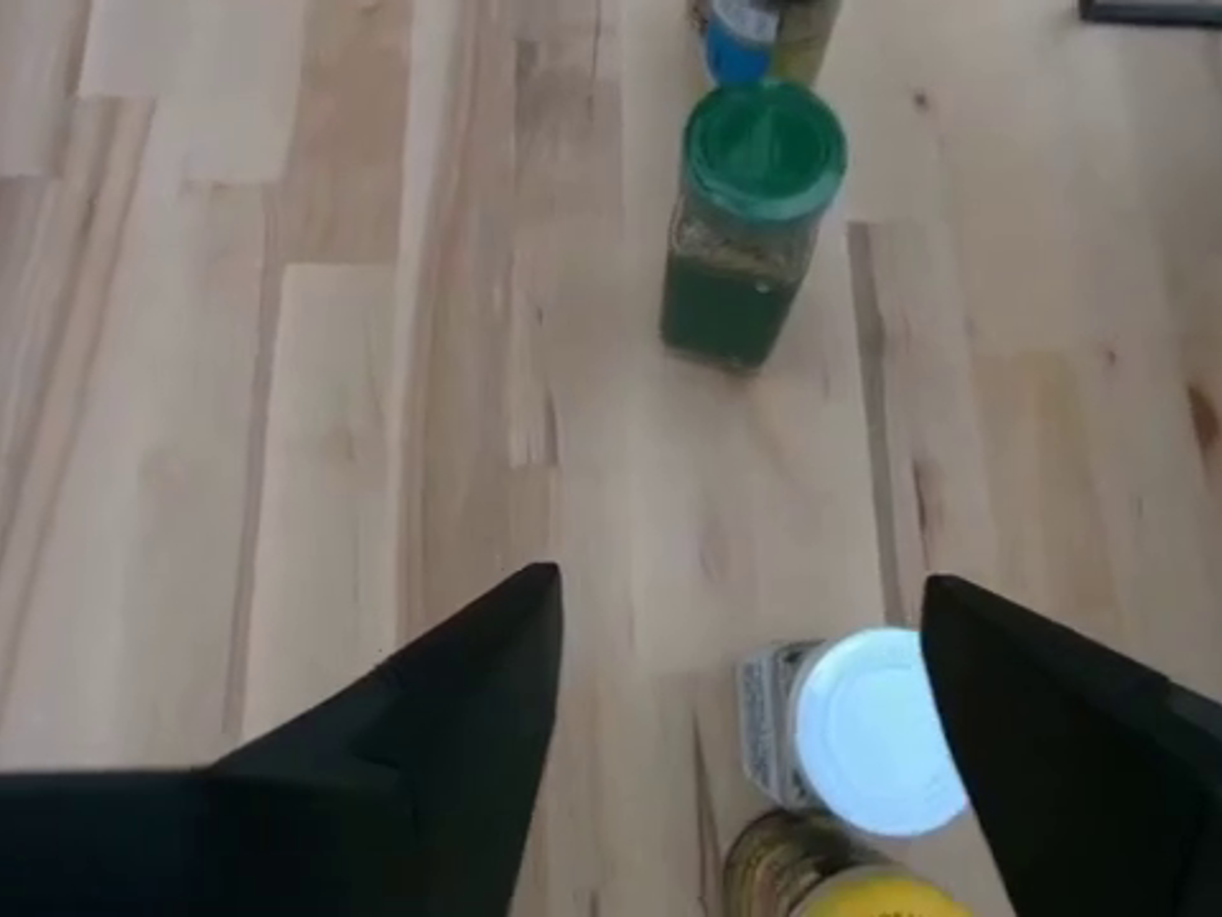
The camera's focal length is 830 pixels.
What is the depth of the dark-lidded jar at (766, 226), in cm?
23.1
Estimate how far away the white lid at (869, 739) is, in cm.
17.6
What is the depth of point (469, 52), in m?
0.35
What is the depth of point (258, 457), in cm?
29.8
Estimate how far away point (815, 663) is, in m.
0.19
